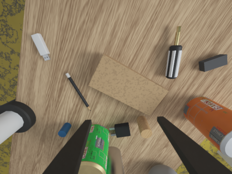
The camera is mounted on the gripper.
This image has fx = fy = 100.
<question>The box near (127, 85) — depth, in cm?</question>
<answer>21.4cm from the camera.</answer>
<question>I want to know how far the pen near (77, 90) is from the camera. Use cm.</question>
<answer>About 24.8cm from the camera.</answer>
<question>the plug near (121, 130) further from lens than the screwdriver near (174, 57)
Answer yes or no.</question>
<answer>Yes.</answer>
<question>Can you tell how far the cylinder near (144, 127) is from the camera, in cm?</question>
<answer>The cylinder near (144, 127) sits about 23.7cm away.</answer>
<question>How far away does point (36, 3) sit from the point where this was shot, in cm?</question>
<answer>That's 19.4cm.</answer>
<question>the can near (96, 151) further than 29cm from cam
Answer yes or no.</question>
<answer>No.</answer>
